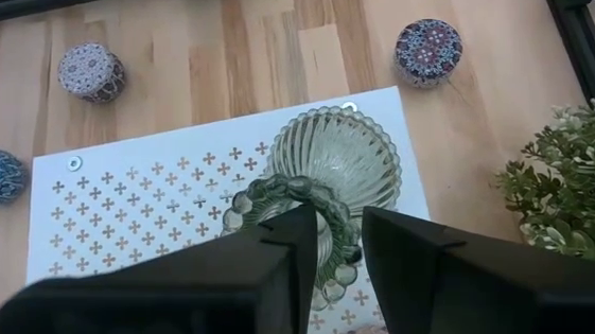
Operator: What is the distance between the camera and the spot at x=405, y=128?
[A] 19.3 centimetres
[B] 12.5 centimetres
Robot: A
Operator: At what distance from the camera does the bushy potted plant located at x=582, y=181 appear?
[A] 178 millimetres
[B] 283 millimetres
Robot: A
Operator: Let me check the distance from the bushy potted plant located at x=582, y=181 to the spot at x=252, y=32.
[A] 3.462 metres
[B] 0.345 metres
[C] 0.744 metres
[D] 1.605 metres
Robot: B
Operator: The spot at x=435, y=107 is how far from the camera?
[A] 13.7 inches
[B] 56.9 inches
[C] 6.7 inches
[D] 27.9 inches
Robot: A
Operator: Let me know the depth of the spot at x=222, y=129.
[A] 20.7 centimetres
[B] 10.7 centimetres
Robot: A
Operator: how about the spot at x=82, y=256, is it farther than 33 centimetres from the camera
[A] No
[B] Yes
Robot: A
